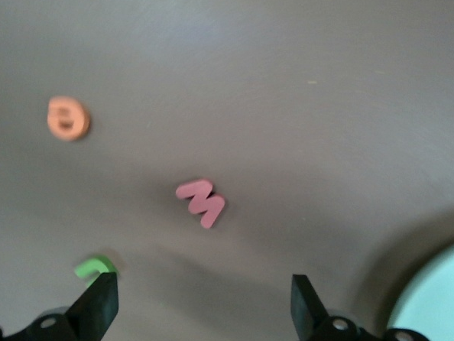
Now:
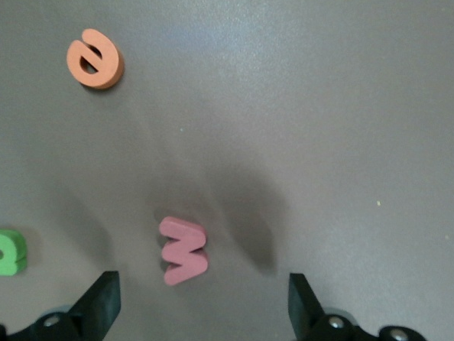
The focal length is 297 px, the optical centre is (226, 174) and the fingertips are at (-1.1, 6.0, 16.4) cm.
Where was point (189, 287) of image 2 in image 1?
[224, 222]
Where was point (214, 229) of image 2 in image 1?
[214, 174]
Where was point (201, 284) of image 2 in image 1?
[230, 215]
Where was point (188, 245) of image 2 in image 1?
[202, 194]
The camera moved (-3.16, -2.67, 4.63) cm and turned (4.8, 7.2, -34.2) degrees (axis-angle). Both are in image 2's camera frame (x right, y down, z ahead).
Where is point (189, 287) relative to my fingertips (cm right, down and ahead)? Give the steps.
In image 1: (224, 222)
Lens distortion: small
Corrected for the turn = (224, 222) rotated by (-4.8, -7.2, 34.2) degrees = (153, 227)
Disparity in y = 227 − 287 = -60 px
Pixels from centre = 227 − 174 = 53 px
Depth = (focal length × move down − pixels from centre × move ahead) / disparity = (297 × (-2.67) − 53 × 4.63) / (-60) = (-792.99 − 245.39) / (-60) = -1038.38 / (-60) = 17.3 cm
Right of the camera = (x − centre x) × depth / focal length = (189 − 226) × 17.3 / 297 = -2.2 cm
Down from the camera = (y − centre y) × depth / focal length = (287 − 174) × 17.3 / 297 = 6.6 cm
From the fingertips = (right, down, depth) − fingertips = (-2.2, 6.6, 17.3) − (-1.1, 6.0, 16.4) = (-1.1, 0.6, 0.9) cm
Would closing now pinch that exact spot? maybe
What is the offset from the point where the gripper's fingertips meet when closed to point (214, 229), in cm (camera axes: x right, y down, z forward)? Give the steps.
In image 1: (214, 174)
Lens distortion: small
Corrected for the turn = (214, 174) rotated by (-4.8, -7.2, 34.2) degrees = (173, 180)
Disparity in y = 180 − 229 = -49 px
Pixels from centre = 180 − 174 = 6 px
Depth = (focal length × move down − pixels from centre × move ahead) / disparity = (297 × (-2.67) − 6 × 4.63) / (-49) = (-792.99 − 27.78) / (-49) = -820.77 / (-49) = 16.8 cm
Right of the camera = (x − centre x) × depth / focal length = (214 − 226) × 16.8 / 297 = -0.7 cm
Down from the camera = (y − centre y) × depth / focal length = (229 − 174) × 16.8 / 297 = 3.1 cm
From the fingertips = (right, down, depth) − fingertips = (-0.7, 3.1, 16.8) − (-1.1, 6.0, 16.4) = (0.4, -2.9, 0.4) cm
Would closing now pinch that exact spot? no
